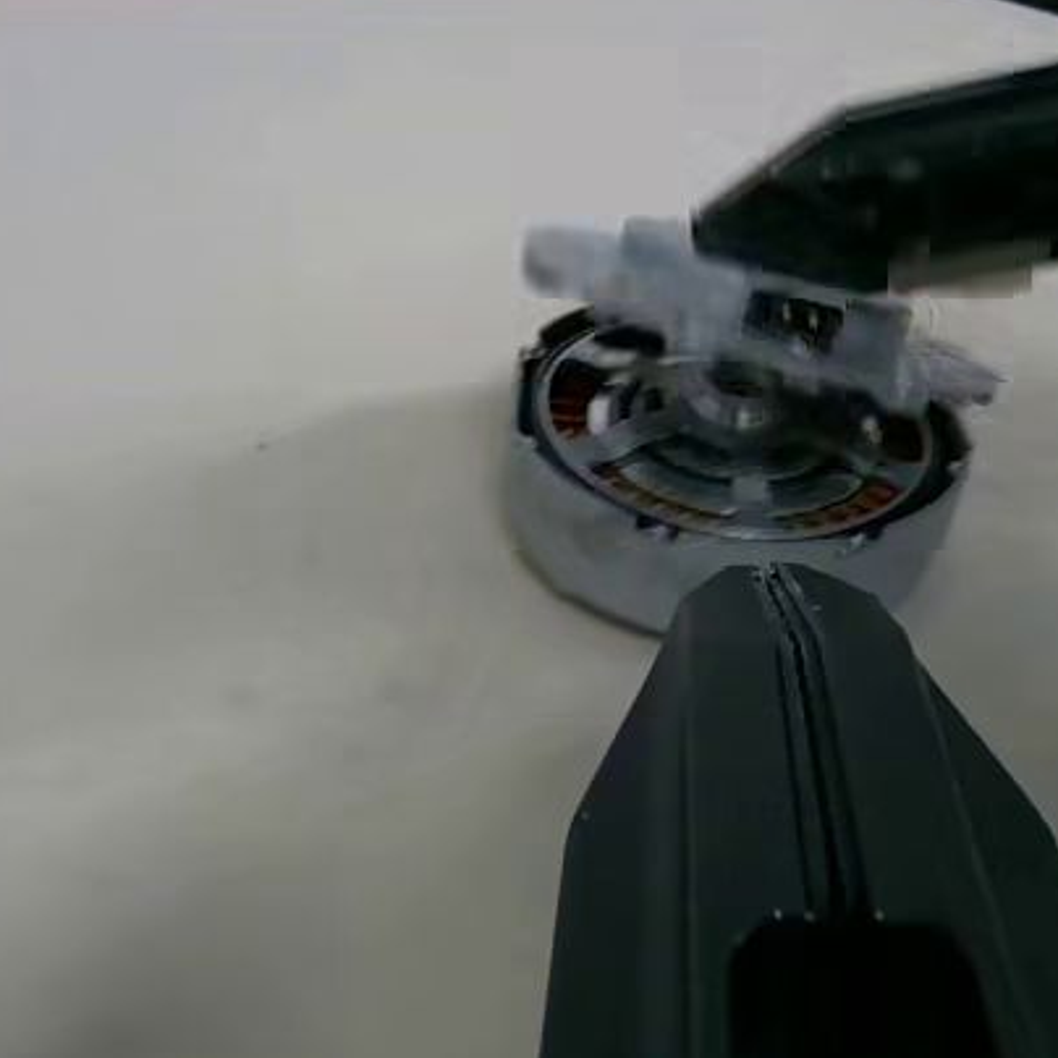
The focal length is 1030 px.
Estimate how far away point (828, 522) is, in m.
0.18
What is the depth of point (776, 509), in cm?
17.9
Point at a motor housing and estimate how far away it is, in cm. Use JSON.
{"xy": [627, 548], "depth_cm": 17.4}
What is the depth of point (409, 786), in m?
0.15
